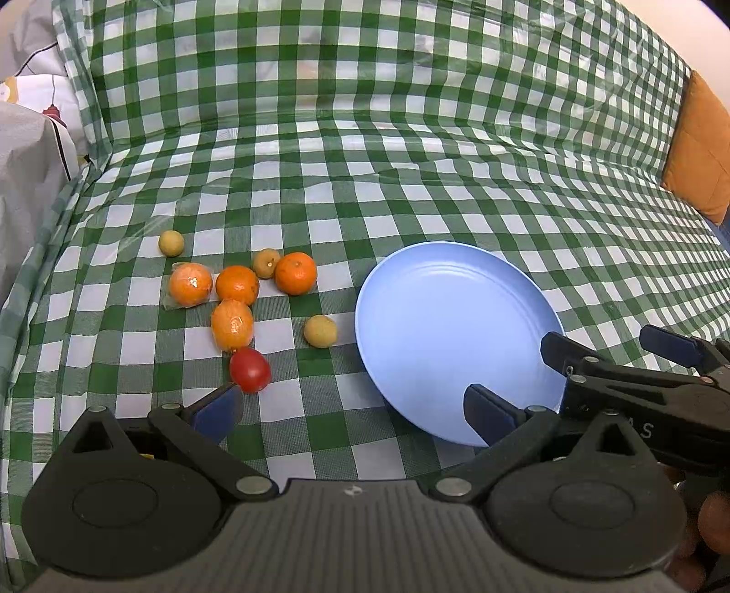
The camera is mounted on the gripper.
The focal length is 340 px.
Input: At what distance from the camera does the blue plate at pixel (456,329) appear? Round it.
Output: 29 cm.
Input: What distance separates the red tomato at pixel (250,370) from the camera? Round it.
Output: 23 cm.
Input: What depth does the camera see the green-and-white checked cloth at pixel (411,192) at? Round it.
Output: 40 cm.
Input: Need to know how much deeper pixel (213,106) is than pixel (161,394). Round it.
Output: 19 cm.
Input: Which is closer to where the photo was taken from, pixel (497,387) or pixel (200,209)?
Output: Pixel (497,387).
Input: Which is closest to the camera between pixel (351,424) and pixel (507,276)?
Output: Pixel (351,424).
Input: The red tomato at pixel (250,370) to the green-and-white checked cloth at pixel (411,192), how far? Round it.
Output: 29 cm.
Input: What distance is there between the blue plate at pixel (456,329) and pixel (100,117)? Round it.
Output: 54 cm.
